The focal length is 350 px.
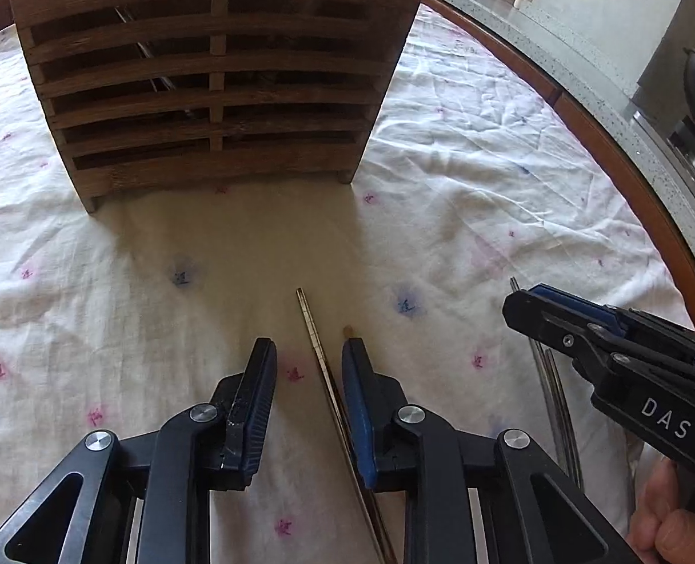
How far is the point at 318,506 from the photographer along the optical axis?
10.4 cm

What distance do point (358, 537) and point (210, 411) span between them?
7.3cm

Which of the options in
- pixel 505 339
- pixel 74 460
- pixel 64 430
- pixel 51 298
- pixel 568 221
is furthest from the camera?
pixel 568 221

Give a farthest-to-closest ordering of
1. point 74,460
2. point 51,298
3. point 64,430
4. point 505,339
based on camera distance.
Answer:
point 505,339 > point 51,298 > point 64,430 > point 74,460

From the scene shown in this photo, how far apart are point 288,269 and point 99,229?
9.0cm

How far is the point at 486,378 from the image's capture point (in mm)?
147

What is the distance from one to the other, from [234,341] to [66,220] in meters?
0.103

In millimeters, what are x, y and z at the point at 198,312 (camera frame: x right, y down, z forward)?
(-56, 12, 126)

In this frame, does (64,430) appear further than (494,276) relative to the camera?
No

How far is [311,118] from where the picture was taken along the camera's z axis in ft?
0.455

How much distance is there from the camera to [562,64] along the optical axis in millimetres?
353

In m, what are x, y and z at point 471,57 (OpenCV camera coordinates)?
(0.164, -0.272, 0.355)

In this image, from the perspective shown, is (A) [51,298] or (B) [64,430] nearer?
(B) [64,430]

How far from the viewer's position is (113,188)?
0.130 meters

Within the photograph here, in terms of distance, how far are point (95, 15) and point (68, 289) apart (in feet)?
0.351

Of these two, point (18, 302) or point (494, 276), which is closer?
point (18, 302)

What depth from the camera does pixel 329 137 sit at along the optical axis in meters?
0.157

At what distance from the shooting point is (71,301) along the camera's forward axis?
110mm

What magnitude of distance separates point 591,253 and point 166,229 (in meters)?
0.274

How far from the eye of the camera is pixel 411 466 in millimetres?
70

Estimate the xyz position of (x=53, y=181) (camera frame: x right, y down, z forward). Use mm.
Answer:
(-153, -51, 132)

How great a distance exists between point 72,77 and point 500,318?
8.30 inches

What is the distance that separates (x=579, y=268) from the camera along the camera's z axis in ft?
0.672
